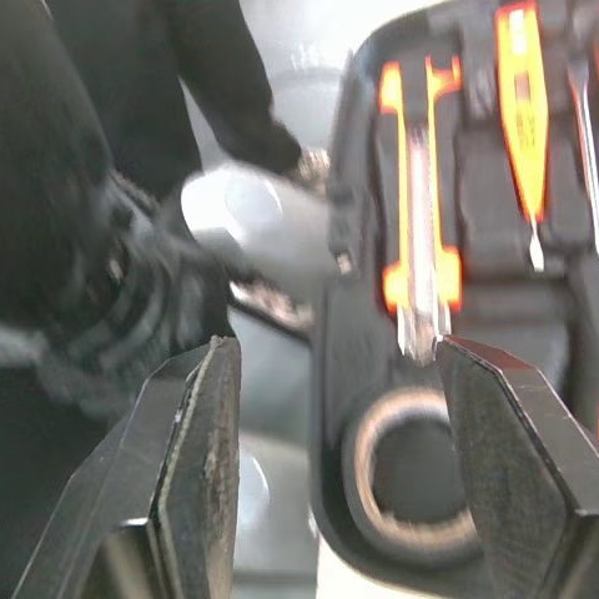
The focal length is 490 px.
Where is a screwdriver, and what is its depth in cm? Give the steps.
Position in the image: (522, 84)
Endpoints: (506, 138), (547, 136)
Size in the image = sqrt((547 - 506)^2 + (138 - 136)^2) = 41 px
Actual size ≈ 1.5 cm
Distance = focal length * actual size / size in the image = 490 * 1.5 / 41 = 17.9 cm
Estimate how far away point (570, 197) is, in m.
0.173
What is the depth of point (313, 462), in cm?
16.6
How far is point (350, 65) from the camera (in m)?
0.238
